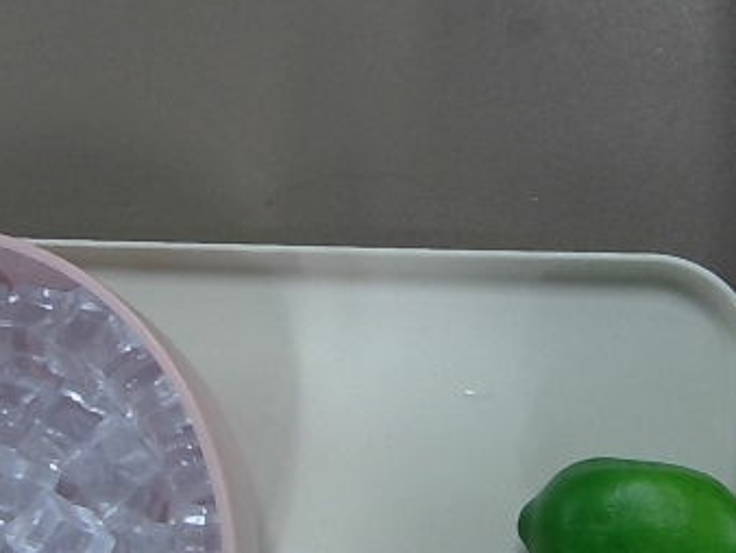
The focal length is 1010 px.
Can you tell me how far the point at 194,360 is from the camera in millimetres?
378

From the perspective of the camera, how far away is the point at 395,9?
1.241ft

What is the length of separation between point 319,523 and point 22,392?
0.365 ft

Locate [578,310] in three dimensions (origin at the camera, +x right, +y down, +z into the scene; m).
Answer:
(0.072, 0.012, 0.346)

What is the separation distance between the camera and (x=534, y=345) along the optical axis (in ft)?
1.141

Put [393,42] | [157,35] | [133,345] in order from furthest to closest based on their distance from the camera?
1. [157,35]
2. [393,42]
3. [133,345]

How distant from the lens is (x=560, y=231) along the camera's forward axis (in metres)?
0.352

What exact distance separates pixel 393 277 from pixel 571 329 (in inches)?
2.60

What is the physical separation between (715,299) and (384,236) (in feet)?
0.384

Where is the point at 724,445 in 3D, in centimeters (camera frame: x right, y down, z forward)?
(11.7, 5.5, 32.7)

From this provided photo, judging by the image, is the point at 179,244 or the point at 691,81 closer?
the point at 691,81

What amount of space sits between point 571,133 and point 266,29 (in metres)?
0.125

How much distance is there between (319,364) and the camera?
1.201ft

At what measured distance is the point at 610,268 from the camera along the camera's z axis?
34.2 cm

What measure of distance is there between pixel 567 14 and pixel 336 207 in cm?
10.9

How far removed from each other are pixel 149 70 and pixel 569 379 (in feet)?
0.665

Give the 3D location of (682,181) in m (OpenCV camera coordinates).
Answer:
(0.108, -0.033, 0.344)

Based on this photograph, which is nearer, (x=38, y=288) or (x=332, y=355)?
(x=38, y=288)

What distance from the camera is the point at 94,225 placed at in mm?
398

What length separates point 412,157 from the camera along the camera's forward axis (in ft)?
1.212

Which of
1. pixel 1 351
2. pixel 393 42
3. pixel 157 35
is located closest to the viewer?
pixel 1 351

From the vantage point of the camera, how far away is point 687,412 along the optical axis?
1.089 ft

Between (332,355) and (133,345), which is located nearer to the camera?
(133,345)
